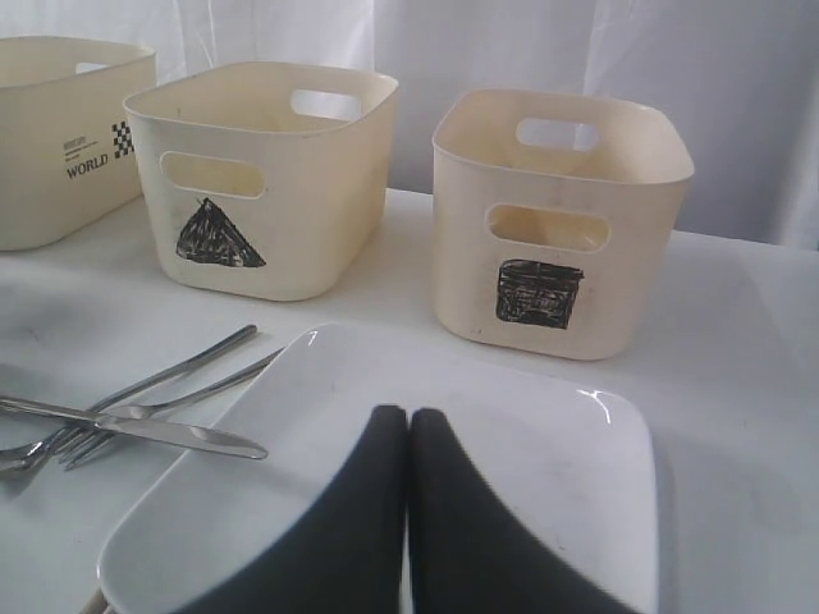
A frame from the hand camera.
### If you kept only the pixel columns with index above width / 2, would the square bin at (x=553, y=233) still be visible?
1) yes
2) no
1)

### Does dragging the white plate at (x=561, y=448) leftward take it away from the middle of the image?
1) yes
2) no
2)

### Would the white plate at (x=561, y=448) be right of centre in a horizontally flipped copy of this image?
1) no
2) yes
1)

